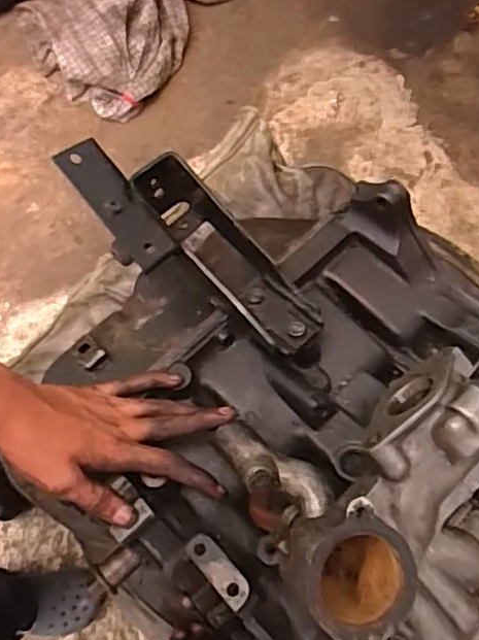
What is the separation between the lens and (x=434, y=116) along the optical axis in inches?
56.24

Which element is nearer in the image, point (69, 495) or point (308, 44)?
point (69, 495)

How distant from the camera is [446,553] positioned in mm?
380

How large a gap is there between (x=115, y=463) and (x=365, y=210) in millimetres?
287

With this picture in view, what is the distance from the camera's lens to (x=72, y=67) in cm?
136.6

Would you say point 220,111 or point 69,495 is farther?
point 220,111

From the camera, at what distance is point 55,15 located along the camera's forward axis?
138.0 cm

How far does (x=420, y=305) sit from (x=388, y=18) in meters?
1.204

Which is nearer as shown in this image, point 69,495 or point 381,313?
point 69,495

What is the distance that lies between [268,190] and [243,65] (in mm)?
872

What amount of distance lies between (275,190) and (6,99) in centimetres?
97.9

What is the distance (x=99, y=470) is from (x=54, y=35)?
1.244m

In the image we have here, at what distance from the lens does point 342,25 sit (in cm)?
148.4

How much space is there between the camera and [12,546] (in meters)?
1.159

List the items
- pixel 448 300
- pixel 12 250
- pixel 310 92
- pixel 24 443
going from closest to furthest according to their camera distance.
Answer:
pixel 24 443 → pixel 448 300 → pixel 12 250 → pixel 310 92

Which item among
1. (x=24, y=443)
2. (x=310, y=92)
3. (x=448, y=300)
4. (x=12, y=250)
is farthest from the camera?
(x=310, y=92)

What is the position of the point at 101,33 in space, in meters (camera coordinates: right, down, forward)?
(-0.312, -0.649, 1.382)

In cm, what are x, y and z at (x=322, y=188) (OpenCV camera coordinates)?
(9.8, -15.6, 72.5)

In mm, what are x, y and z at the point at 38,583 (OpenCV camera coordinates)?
(-343, 448, 1096)

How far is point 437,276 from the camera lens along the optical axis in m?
0.536

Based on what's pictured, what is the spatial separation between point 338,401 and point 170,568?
0.176 m

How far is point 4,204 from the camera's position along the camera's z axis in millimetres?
1332

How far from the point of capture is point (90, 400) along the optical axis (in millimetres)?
474
